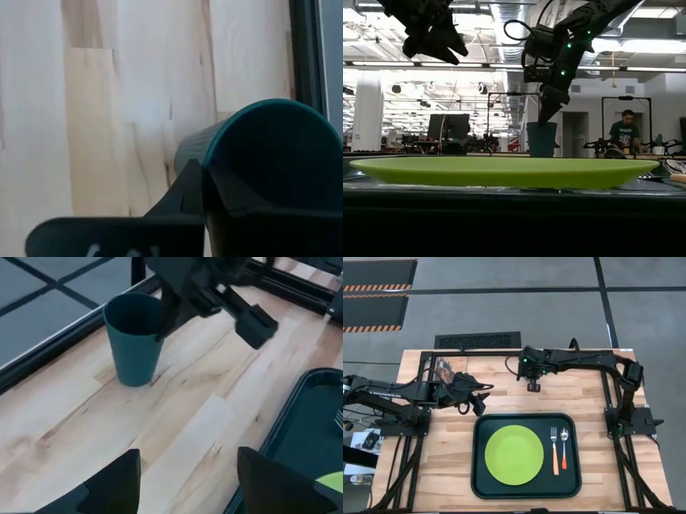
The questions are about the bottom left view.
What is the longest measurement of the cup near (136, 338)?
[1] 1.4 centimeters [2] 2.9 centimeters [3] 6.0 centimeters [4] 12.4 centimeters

4

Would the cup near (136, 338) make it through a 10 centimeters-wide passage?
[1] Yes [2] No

1

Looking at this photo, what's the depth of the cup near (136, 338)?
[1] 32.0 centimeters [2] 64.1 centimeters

1

